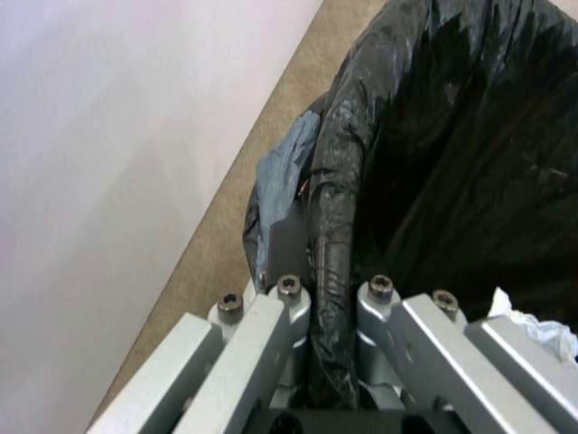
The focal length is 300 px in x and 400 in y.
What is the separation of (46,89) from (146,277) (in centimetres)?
25.0

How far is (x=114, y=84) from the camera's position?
255 millimetres

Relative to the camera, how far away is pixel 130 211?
13.08 inches

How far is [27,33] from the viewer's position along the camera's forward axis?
180 mm

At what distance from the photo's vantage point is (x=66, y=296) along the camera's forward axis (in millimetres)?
280

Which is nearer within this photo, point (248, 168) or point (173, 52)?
point (173, 52)

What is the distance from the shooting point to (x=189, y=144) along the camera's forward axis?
41.9cm

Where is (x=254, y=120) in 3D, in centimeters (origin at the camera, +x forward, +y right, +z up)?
(66.6, -7.4, 16.1)

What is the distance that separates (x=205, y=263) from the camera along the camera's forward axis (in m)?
0.50

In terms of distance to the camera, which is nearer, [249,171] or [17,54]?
[17,54]

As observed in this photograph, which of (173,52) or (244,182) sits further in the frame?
(244,182)

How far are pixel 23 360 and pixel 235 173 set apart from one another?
0.40 metres

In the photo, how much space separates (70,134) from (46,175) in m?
0.03

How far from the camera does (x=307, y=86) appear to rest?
2.454ft

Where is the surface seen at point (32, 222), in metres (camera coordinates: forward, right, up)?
(0.221, -0.193, -0.004)

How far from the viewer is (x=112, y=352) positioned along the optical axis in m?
0.38

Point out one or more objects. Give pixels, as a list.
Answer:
- black bag (458,150)

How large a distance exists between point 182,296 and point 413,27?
0.43 m
